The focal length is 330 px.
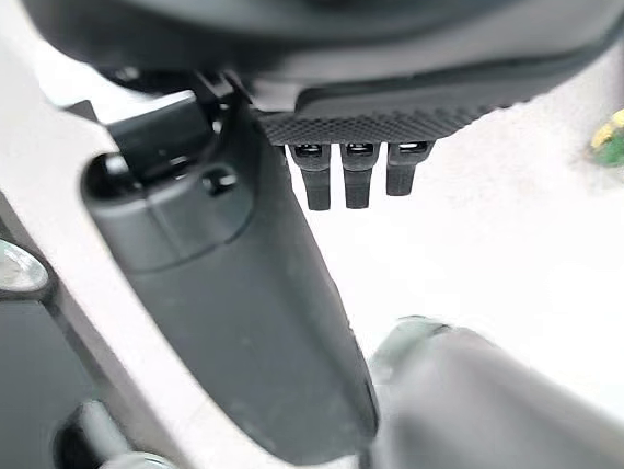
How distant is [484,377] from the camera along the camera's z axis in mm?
99

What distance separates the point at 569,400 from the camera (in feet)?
0.30

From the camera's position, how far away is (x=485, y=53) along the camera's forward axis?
4.6 centimetres

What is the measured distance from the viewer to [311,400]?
0.251 feet

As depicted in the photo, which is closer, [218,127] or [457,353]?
[218,127]

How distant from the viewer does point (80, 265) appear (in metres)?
0.61

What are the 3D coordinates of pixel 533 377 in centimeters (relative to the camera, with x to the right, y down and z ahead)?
(6.9, 4.4, 10.1)

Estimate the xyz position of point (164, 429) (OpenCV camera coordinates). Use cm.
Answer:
(-21.4, 28.2, 48.1)

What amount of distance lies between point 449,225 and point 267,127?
1.272ft

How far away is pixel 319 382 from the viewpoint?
0.243 ft

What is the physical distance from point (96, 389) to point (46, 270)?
0.26 m

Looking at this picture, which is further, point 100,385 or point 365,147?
point 100,385

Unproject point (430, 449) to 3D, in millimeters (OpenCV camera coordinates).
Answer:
(31, 57, 86)

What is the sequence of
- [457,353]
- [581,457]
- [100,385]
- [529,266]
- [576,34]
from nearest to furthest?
1. [576,34]
2. [581,457]
3. [457,353]
4. [529,266]
5. [100,385]

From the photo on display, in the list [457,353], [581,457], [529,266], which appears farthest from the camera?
[529,266]

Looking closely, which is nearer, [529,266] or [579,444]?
[579,444]

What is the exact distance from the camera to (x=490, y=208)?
1.323 feet

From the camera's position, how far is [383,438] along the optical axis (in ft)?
0.41

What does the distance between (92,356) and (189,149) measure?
651mm

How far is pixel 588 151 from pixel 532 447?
43.5 cm

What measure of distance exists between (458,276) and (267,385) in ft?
1.24

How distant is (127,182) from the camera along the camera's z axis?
0.05 m
